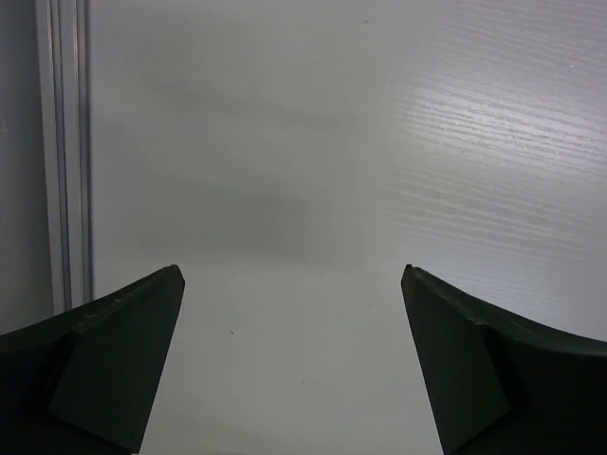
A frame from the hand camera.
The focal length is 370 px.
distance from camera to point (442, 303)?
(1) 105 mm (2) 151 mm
(1)
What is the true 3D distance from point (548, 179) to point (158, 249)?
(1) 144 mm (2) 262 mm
(2)
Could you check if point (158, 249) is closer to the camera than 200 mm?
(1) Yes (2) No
(2)
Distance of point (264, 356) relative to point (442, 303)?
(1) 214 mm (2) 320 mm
(1)
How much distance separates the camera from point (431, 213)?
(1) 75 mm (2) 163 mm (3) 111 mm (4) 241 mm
(4)
